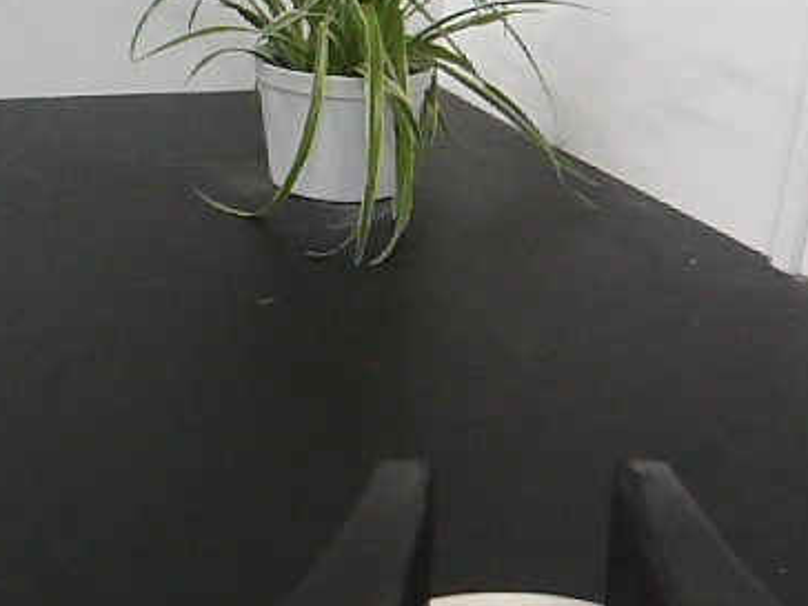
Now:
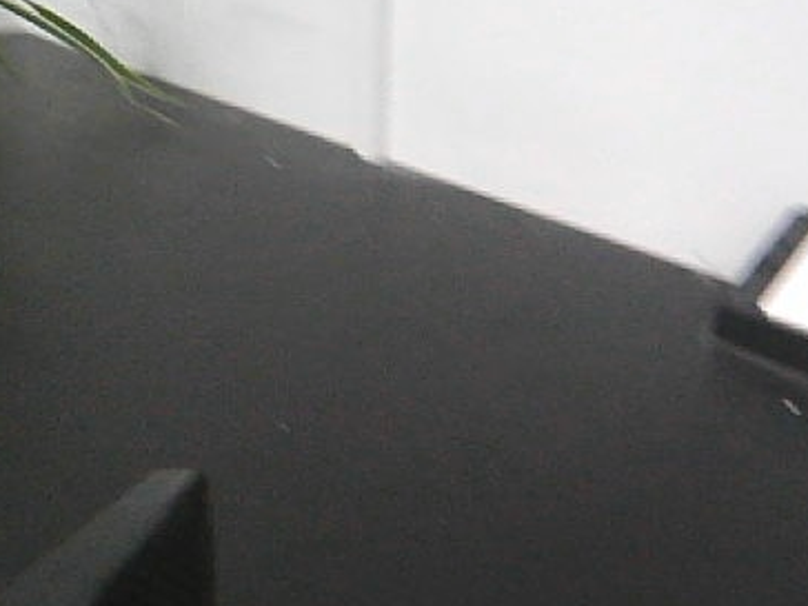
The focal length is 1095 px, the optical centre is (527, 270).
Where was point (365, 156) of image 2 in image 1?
[778, 265]
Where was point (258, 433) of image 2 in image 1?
[743, 566]
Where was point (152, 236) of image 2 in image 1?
[602, 329]
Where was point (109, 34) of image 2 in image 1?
[525, 104]
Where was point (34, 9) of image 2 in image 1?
[484, 86]
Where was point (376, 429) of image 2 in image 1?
out of view
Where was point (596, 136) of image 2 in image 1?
out of view
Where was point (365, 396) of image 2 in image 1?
out of view
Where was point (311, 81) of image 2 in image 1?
[729, 183]
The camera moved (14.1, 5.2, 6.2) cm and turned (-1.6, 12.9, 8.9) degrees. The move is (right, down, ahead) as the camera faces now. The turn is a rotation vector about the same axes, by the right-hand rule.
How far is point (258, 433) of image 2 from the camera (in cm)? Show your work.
Match in image 1: (743, 566)
Lens distortion: small
Without the rotation = (743, 566) rotated by (1.6, -12.9, -8.9) degrees = (533, 510)
Disparity in x = 533 − 258 = 275 px
Pixels from centre = 533 − 527 = 6 px
Depth = (focal length × move right − pixels from centre × move ahead) ÷ disparity = (1095 × 14.1 − 6 × 6.2) ÷ 275 = (15439.5 − 37.2) ÷ 275 = 15402.3 ÷ 275 = 56.0 cm
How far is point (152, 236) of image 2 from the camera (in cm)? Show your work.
Match in image 1: (602, 329)
Lens distortion: small
Without the rotation = (602, 329) rotated by (1.6, -12.9, -8.9) degrees = (361, 306)
Disparity in x = 361 − 152 = 209 px
Pixels from centre = 361 − 527 = -166 px
Depth = (focal length × move right − pixels from centre × move ahead) ÷ disparity = (1095 × 14.1 − (-166) × 6.2) ÷ 209 = (15439.5 − (-1029.2)) ÷ 209 = 16468.7 ÷ 209 = 78.8 cm
